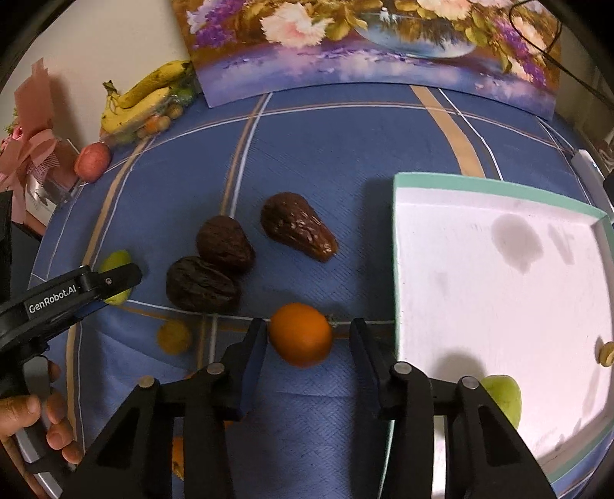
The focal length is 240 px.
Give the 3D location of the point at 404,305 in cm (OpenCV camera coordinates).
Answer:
(6.0, 2.5, 13.3)

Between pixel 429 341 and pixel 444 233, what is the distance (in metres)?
0.075

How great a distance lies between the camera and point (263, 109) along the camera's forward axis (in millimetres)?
242

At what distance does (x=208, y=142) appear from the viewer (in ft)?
0.767

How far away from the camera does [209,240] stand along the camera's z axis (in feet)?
0.484

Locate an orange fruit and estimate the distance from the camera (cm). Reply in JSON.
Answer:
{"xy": [300, 334], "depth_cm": 11.0}

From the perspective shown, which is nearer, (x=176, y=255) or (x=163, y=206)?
(x=176, y=255)

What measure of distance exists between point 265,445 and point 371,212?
0.173m

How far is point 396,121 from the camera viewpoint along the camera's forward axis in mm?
193

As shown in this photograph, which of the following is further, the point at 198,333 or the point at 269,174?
the point at 269,174

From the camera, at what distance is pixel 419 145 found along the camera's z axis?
17.5cm

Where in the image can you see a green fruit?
(503, 395)

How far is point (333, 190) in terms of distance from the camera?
6.81 inches

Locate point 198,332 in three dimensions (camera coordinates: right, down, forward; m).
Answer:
(-0.077, 0.049, 0.151)

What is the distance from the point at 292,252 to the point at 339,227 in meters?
0.037

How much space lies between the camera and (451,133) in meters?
0.175

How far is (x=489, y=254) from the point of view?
0.432 ft

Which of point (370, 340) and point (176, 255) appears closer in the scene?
point (370, 340)

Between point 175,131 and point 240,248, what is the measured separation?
0.275 metres
